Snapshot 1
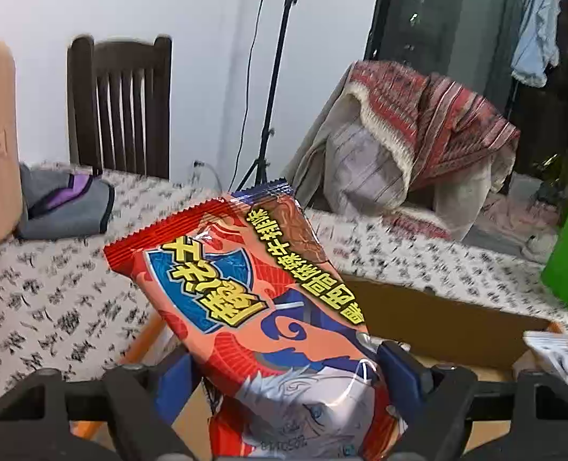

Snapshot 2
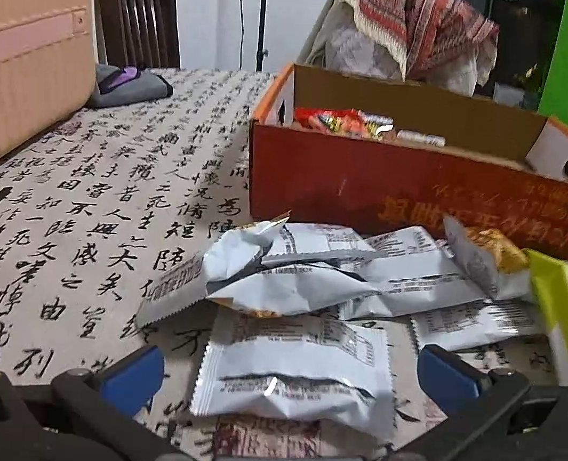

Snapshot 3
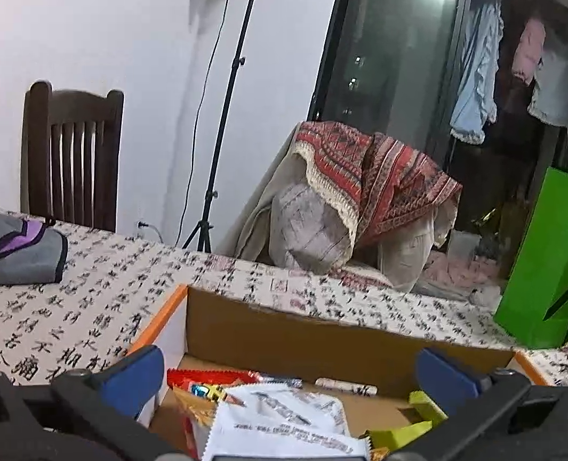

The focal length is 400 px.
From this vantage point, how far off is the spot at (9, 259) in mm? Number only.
392
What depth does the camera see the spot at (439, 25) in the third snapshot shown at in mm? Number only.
1767
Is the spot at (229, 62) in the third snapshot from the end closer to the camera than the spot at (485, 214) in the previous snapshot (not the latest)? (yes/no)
no
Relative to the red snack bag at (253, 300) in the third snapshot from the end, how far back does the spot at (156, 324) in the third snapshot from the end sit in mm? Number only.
78
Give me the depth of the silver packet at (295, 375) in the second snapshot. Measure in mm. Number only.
149
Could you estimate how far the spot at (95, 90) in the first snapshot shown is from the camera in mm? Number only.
702
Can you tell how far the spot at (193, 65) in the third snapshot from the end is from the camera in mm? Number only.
1303
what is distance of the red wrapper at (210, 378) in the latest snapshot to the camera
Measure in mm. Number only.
266
